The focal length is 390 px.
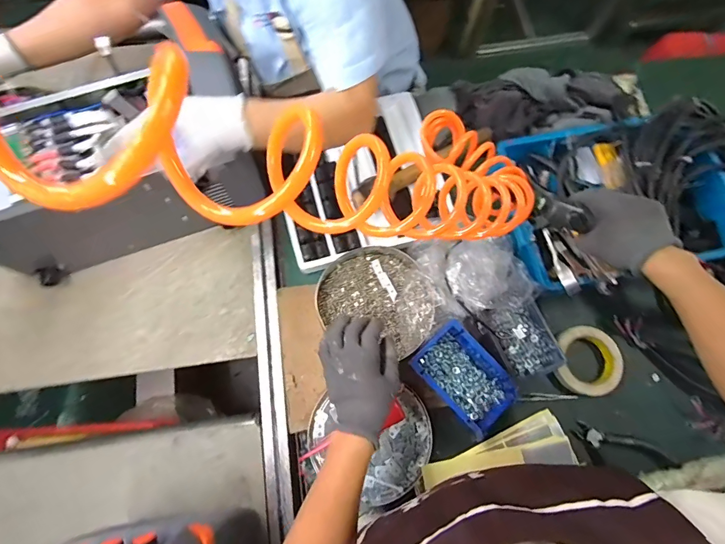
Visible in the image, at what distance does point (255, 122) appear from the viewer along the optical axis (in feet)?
1.65

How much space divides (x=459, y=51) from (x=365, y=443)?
6.263ft

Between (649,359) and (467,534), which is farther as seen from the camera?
(649,359)

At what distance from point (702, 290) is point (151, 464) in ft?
2.56

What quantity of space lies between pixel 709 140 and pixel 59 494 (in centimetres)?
131.1

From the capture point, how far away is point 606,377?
0.65 m

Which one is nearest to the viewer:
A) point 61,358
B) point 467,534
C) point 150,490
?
point 467,534

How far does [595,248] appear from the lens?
1.658ft

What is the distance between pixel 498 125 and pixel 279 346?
0.58m

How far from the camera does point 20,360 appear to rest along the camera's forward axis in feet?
2.19

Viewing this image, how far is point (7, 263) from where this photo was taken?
2.075 ft

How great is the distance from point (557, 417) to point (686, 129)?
545mm

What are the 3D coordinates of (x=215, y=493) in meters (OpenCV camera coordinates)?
(-0.228, 0.342, 0.609)

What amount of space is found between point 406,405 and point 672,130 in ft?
2.12

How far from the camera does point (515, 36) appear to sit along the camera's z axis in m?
1.81

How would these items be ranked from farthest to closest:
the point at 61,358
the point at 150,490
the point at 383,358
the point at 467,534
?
the point at 61,358, the point at 150,490, the point at 383,358, the point at 467,534

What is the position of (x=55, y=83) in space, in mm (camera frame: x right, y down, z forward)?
(-661, -405, 849)

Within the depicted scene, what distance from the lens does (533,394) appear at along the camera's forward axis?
2.123ft

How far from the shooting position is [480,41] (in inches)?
69.42

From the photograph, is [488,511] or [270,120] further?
[270,120]

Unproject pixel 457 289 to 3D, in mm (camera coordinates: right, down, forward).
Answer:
(149, 27, 620)

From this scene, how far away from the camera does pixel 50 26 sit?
63.5 cm

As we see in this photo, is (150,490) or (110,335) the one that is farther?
(110,335)
